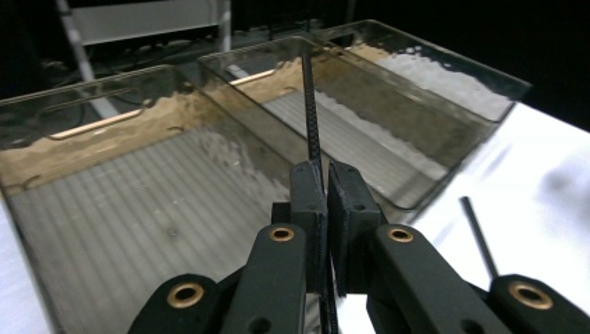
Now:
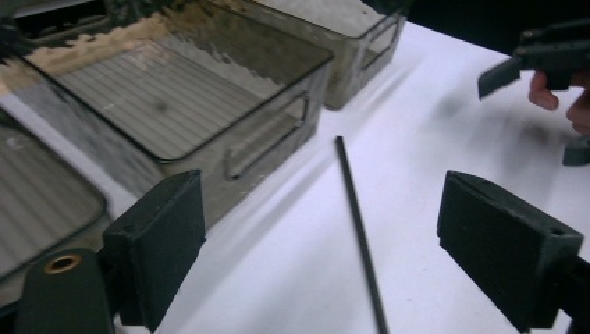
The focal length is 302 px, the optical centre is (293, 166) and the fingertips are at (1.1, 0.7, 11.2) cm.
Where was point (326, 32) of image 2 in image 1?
[469, 114]
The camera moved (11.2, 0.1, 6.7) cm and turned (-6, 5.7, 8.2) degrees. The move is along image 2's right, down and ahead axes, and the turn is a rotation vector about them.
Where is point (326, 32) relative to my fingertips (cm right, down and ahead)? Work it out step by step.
Same point in image 1: (469, 114)
Lens distortion: small
With the camera's turn undone = (469, 114) rotated by (6, -5.7, -8.2) degrees = (424, 62)
Parallax in x = 424 - 326 = 98 px
Pixels from centre = 424 - 293 = 131 px
Depth = (focal length × move right - pixels from centre × move ahead) / parallax = (302 × 11.2 - 131 × 6.7) / 98 = (3382.4 - 877.7) / 98 = 2504.7 / 98 = 25.6 cm
Right of the camera = (x - centre x) × depth / focal length = (326 - 293) × 25.6 / 302 = 2.8 cm
Down from the camera = (y - centre y) × depth / focal length = (32 - 166) × 25.6 / 302 = -11.4 cm
Offset = (right, down, depth) - fingertips = (2.8, -11.4, 25.6) - (1.1, 0.7, 11.2) = (1.7, -12.1, 14.4) cm
Between the fingers? no
